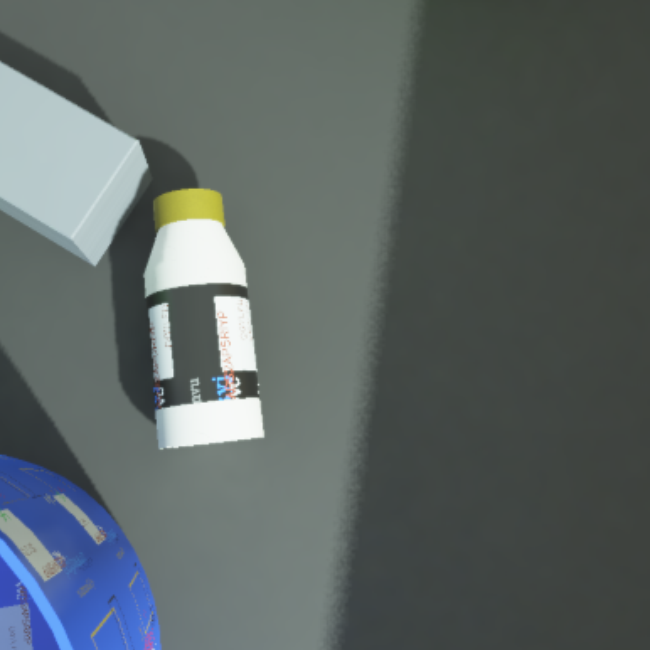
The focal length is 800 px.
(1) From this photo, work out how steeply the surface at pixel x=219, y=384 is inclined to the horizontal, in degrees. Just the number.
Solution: 17
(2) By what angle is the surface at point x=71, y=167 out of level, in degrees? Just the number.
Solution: 0
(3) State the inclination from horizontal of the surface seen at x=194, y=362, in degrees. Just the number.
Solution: 7
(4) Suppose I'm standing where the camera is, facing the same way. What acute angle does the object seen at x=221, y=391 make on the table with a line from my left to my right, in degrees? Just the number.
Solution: 83
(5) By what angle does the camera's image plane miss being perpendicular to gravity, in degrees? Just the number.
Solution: 10
